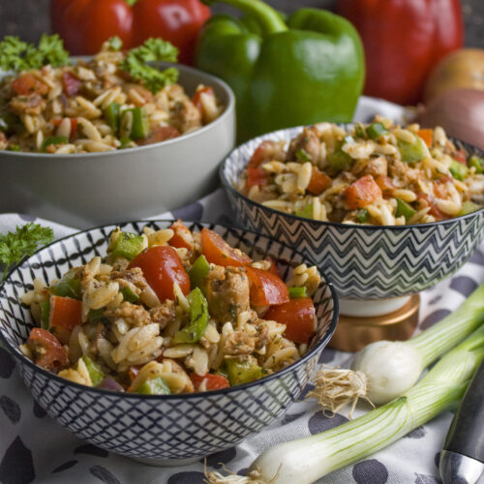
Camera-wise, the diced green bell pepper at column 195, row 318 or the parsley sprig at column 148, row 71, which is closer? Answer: diced green bell pepper
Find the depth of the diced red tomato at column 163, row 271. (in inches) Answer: 16.6
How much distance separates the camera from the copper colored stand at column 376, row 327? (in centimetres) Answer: 51.4
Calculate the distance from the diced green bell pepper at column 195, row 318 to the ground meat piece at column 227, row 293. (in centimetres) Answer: 1.7
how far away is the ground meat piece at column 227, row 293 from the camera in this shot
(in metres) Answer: 0.410
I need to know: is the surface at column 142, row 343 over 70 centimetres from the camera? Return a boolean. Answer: False
